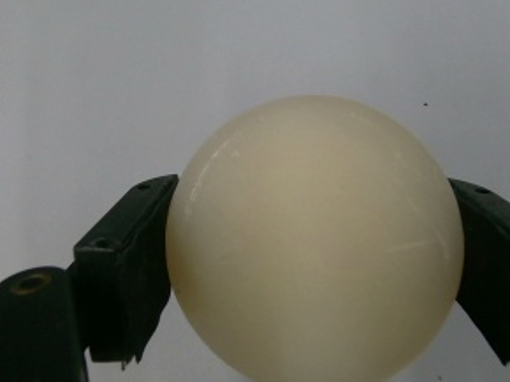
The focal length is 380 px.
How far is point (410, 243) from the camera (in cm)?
7.0
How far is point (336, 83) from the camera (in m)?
0.150
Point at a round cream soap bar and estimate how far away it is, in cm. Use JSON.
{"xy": [313, 235], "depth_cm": 6.8}
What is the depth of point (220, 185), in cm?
7.2
